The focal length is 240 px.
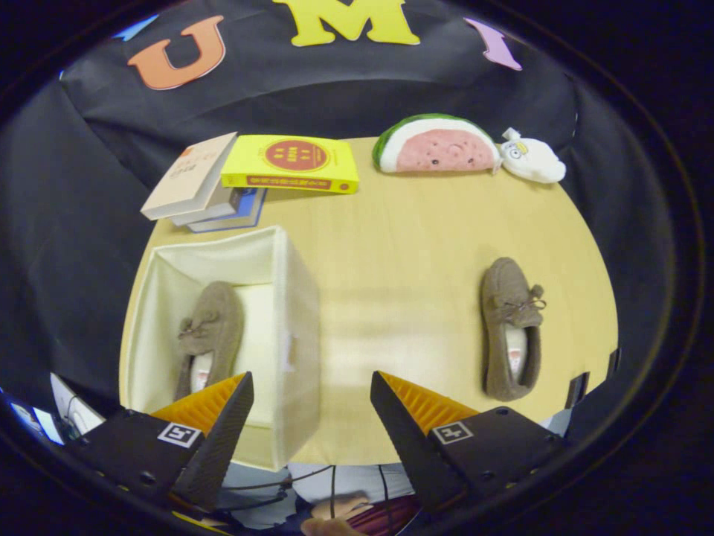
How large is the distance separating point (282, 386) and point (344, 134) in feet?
2.485

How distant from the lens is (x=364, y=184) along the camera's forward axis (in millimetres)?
479

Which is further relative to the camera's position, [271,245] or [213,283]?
[213,283]

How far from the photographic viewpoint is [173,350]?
0.771ft

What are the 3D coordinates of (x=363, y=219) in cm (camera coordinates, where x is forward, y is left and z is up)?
(42.9, -1.3, 10.0)

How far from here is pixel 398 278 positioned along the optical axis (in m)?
0.373

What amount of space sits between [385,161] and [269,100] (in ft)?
1.398

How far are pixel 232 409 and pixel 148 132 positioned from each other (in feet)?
3.077

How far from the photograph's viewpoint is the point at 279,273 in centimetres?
20.4

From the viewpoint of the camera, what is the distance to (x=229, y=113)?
1.624 feet

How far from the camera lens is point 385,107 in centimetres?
55.5

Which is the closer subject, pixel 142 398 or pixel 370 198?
pixel 142 398

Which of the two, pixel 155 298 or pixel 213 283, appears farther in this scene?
pixel 213 283

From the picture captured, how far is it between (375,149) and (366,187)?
0.109m

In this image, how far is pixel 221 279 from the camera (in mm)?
312

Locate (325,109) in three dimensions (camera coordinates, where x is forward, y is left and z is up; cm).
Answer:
(55.1, 6.7, 53.3)

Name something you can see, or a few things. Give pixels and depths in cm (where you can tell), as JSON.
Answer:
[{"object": "yellow book", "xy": [293, 164], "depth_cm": 41.2}, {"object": "cream fabric storage box", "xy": [297, 313], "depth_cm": 22.9}, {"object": "watermelon-slice plush", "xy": [436, 146], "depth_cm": 41.0}, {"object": "wooden table", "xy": [401, 246], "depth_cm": 40.2}, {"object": "small white plush", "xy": [531, 160]}]

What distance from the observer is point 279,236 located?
0.726 feet
